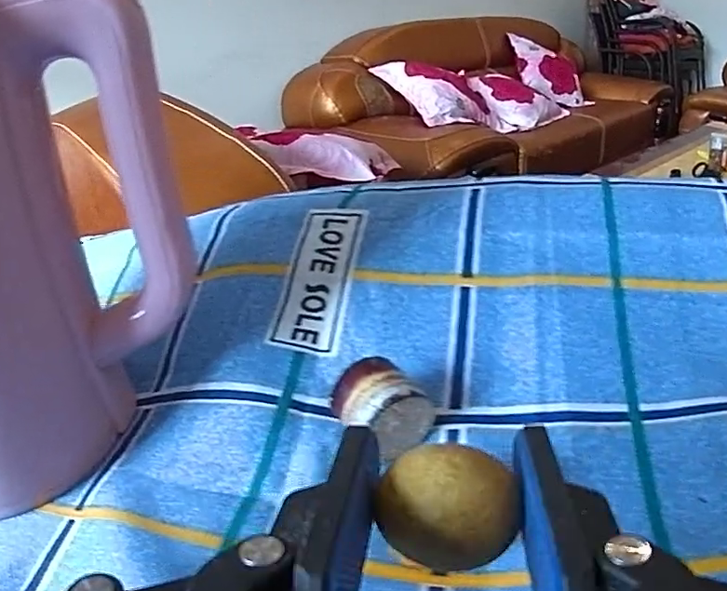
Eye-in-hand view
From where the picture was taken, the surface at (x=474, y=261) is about 292 millimeters away.
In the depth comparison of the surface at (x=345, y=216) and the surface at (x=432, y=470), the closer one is the surface at (x=432, y=470).
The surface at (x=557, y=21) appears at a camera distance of 3456 millimeters.
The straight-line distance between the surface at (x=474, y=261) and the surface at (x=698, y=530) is 174 millimeters.
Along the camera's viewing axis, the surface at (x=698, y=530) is 165 millimeters out.
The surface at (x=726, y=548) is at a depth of 154 millimeters.
